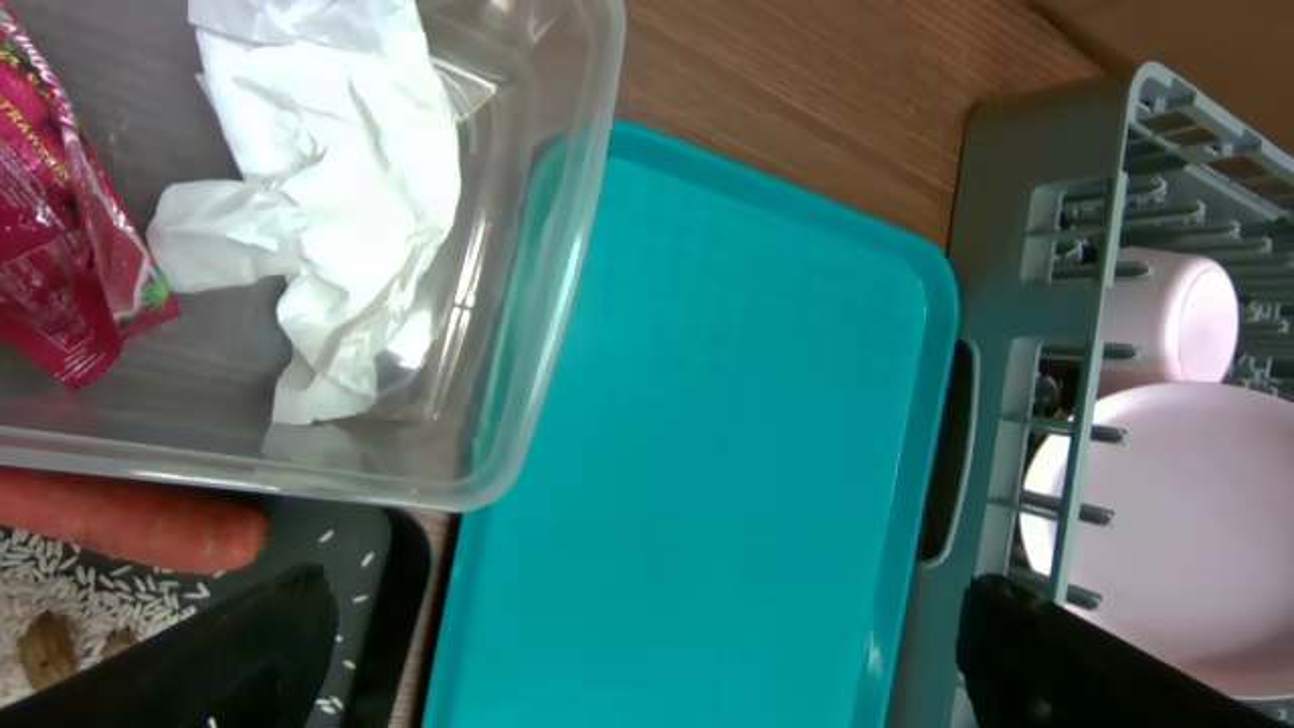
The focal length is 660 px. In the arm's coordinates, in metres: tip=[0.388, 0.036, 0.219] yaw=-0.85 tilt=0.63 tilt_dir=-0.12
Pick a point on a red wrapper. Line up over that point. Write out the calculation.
Red wrapper: at (83, 284)
Going straight down, the gripper lands at: (407, 415)
Gap right in the image ≈ -0.105 m
Gap up in the image ≈ 0.053 m
Image right, in the arm's axes = (cos(yaw), sin(yaw)) = (cos(-0.85), sin(-0.85)) = (0.660, -0.751)
Image up, in the arm's axes = (-sin(yaw), cos(yaw)) = (0.751, 0.660)
Move = gap right × image right + gap up × image up = -0.105 × (0.660, -0.751) + 0.053 × (0.751, 0.660) = (-0.029, 0.114) m
Target = tip + move = (0.388, 0.036) + (-0.029, 0.114) = (0.359, 0.150) m
Length of the move = √((-0.029)² + 0.114²) = 0.118 m
Already lined up (within 0.02 m)? 0.118 ≥ 0.02, so no
